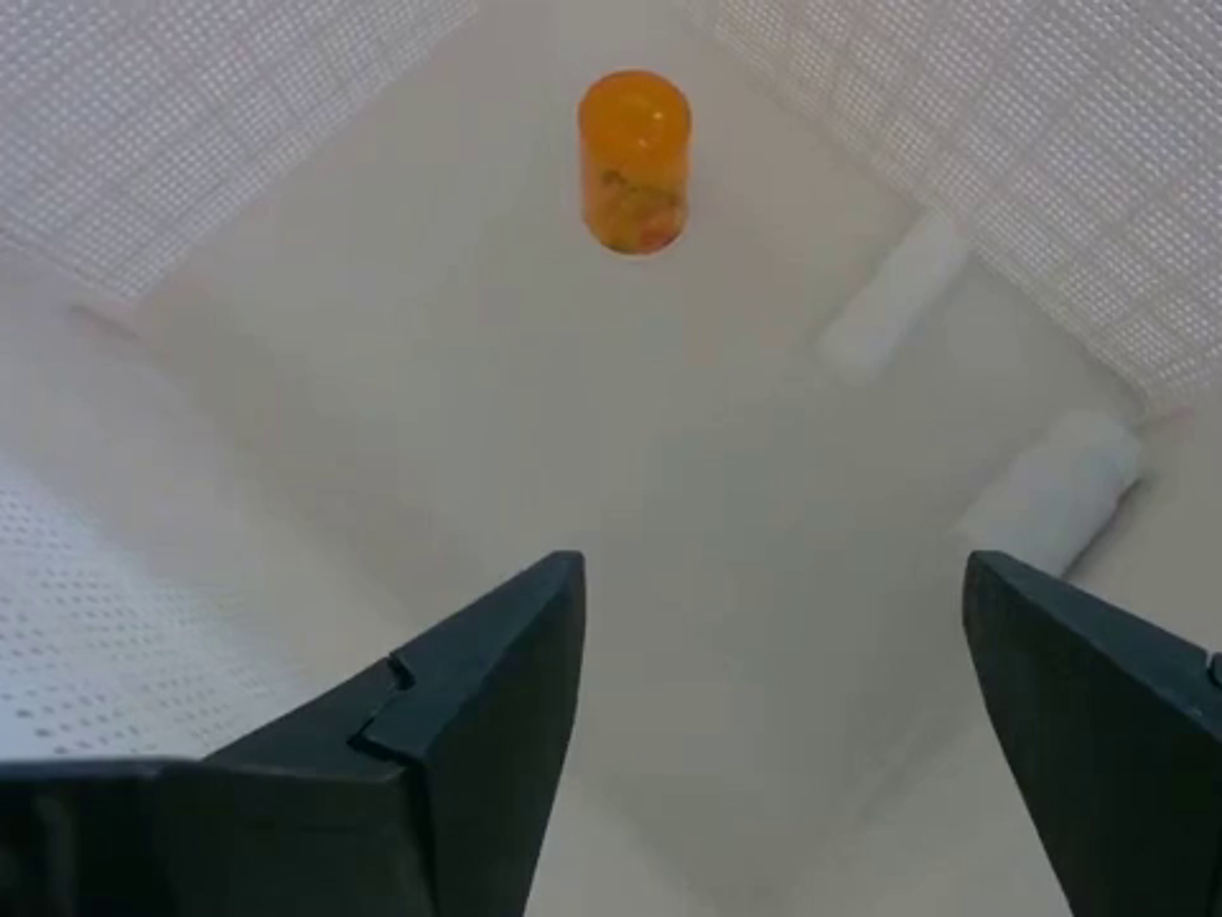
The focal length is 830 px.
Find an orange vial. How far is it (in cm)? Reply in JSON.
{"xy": [630, 156], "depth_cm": 27.1}
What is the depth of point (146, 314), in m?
0.30
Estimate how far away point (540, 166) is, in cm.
32.8
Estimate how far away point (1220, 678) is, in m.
0.07
